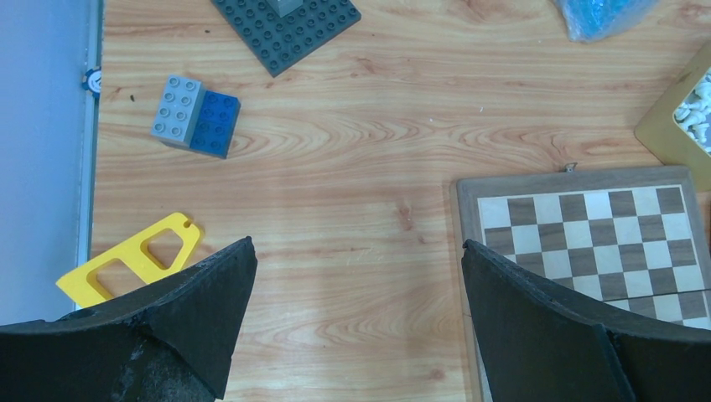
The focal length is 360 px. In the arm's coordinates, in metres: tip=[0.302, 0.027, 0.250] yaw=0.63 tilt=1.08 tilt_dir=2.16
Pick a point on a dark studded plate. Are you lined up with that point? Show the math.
Dark studded plate: at (285, 25)
Spot straight below the gripper: (339, 263)
Gap right in the picture ≈ -0.067 m
Gap up in the picture ≈ 0.263 m
Picture right, in the arm's axes = (cos(yaw), sin(yaw)) = (cos(0.63), sin(0.63)) = (0.808, 0.589)
Picture up, in the arm's axes = (-sin(yaw), cos(yaw)) = (-0.589, 0.808)
Move = gap right · picture right + gap up · picture up = -0.067 · (0.808, 0.589) + 0.263 · (-0.589, 0.808) = (-0.209, 0.173) m
Goal = tip + move = (0.302, 0.027) + (-0.209, 0.173) = (0.093, 0.200) m
Distance to move = √((-0.209)² + 0.173²) = 0.271 m
Lined up (within 0.02 m)? 0.271 ≥ 0.02, so no
